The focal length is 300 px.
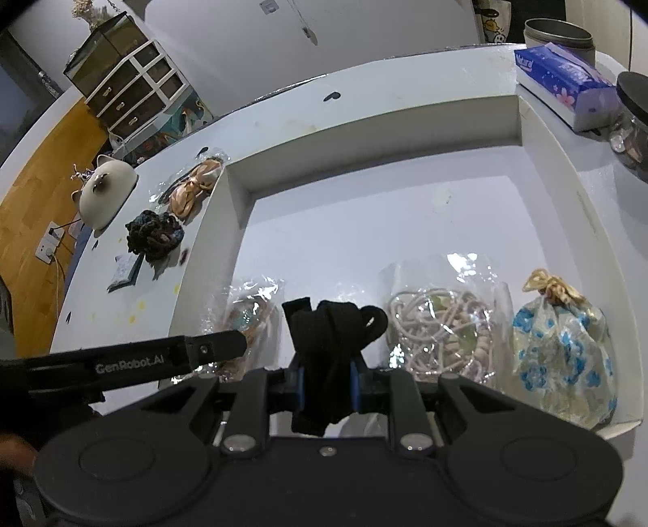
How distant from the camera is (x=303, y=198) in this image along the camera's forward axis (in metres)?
0.305

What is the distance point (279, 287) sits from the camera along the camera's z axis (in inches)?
10.45

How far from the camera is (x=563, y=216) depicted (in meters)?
0.178

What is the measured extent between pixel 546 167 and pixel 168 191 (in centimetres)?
49.8

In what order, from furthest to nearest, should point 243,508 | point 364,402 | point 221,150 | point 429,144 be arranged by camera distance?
1. point 221,150
2. point 429,144
3. point 364,402
4. point 243,508

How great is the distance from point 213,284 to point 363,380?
222 mm

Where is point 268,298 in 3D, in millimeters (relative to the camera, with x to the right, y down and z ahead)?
(-54, 15, 260)

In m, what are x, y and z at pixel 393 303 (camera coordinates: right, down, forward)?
(0.040, 0.014, 0.185)

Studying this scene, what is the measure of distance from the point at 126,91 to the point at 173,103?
0.216 m

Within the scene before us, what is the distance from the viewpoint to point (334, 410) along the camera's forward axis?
0.120 metres

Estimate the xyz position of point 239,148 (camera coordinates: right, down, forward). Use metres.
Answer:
(-0.145, -0.211, 0.431)

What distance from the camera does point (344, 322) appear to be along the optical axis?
0.415ft

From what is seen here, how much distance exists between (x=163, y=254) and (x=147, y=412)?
1.206 ft

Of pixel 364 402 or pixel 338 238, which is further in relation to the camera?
pixel 338 238

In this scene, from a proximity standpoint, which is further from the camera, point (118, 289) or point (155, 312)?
point (118, 289)

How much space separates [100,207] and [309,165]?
0.552 metres

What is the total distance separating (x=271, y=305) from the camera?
0.252m

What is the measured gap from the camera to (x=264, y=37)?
0.825m

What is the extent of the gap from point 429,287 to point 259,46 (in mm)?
1165

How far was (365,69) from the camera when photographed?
408mm

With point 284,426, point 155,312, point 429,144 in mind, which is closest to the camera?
point 284,426

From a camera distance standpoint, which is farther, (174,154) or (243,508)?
(174,154)

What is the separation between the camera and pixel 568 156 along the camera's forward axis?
0.206m
